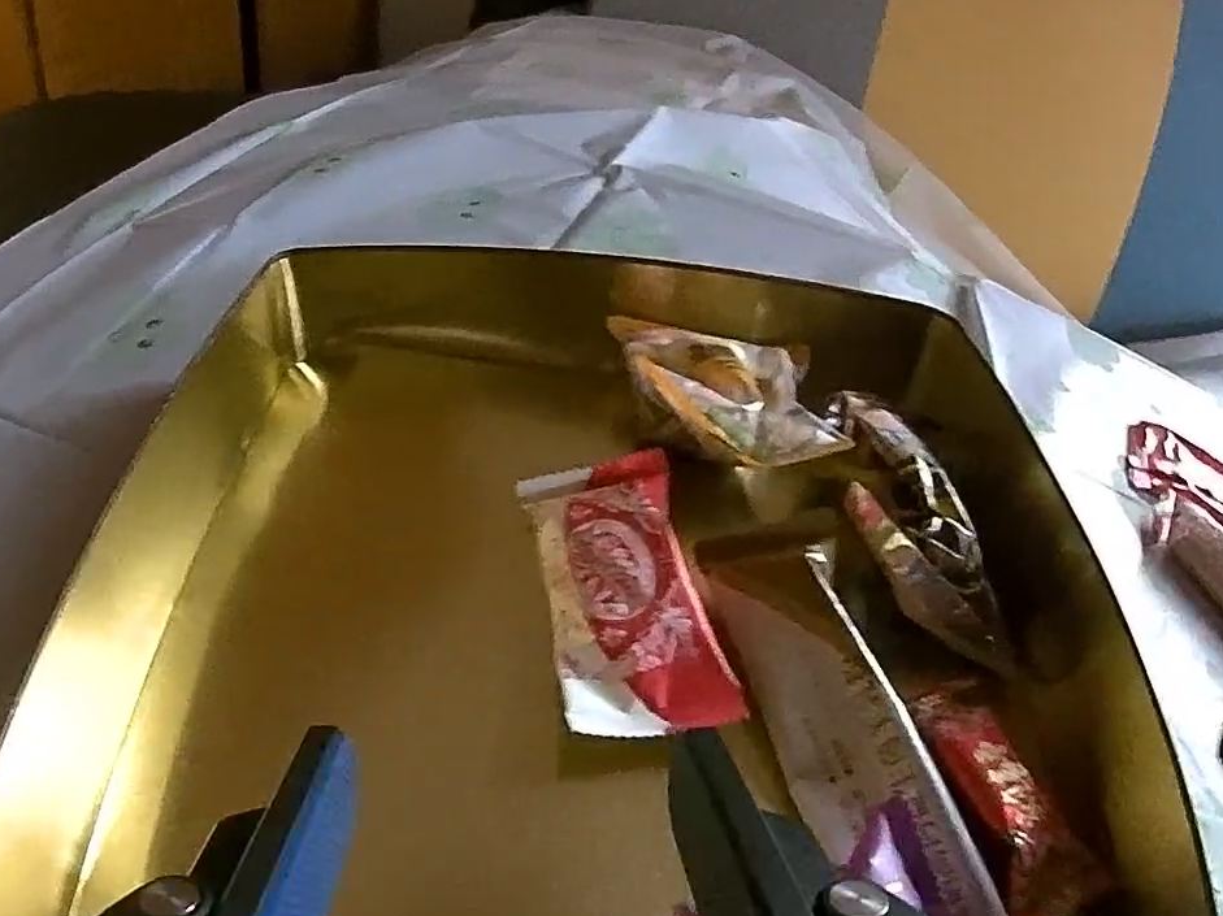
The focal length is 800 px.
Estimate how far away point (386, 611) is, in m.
0.230
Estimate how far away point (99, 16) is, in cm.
71.7
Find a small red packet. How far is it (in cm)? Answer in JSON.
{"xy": [641, 658], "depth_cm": 20.4}
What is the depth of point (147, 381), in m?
0.304
